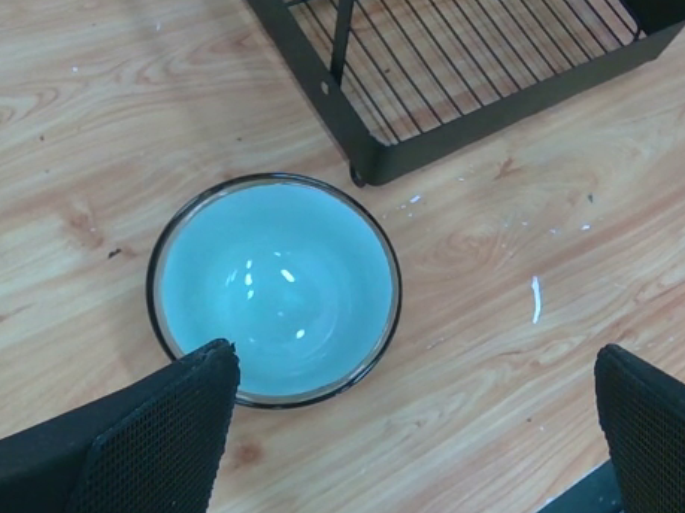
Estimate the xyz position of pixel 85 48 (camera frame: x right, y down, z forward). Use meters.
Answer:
(-0.172, -0.141, 0.460)

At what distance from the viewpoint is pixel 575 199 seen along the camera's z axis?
45.7 centimetres

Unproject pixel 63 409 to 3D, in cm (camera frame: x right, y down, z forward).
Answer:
(-15.1, 8.4, 36.9)

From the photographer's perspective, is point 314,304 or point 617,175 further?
point 617,175

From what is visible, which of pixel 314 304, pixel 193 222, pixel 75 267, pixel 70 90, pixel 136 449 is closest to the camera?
pixel 136 449

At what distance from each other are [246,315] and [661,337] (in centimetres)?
28.0

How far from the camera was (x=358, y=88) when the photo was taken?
47.2 centimetres

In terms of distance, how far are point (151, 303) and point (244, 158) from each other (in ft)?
0.484

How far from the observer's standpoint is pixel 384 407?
0.386 metres

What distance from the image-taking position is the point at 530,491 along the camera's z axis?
375mm

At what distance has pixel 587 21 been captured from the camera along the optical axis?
524mm

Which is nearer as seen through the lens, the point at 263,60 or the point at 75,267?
the point at 75,267

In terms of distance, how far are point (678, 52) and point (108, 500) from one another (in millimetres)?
579

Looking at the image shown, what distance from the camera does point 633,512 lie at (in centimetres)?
11.5

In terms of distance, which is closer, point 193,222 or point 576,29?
point 193,222

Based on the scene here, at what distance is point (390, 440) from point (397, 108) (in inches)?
9.27

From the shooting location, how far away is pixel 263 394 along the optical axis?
1.022 ft

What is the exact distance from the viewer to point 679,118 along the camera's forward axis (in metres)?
0.498

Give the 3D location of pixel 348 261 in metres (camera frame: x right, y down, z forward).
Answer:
(0.004, 0.003, 0.357)

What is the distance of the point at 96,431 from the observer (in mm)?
93

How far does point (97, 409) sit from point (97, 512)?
0.063 feet

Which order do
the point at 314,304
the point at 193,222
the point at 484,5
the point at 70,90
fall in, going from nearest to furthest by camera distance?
the point at 193,222, the point at 314,304, the point at 70,90, the point at 484,5

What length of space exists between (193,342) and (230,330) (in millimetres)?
32
